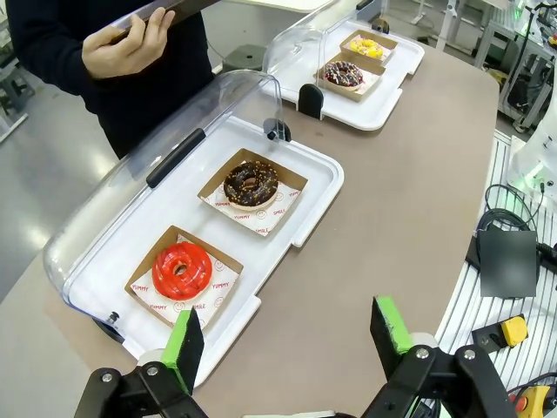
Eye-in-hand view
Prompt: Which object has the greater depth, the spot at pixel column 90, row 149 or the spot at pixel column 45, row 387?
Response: The spot at pixel column 90, row 149 lies farther out.

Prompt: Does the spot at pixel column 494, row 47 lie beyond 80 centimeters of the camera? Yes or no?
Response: Yes

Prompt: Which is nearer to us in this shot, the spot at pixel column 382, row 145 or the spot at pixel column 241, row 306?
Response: The spot at pixel column 241, row 306 is closer.

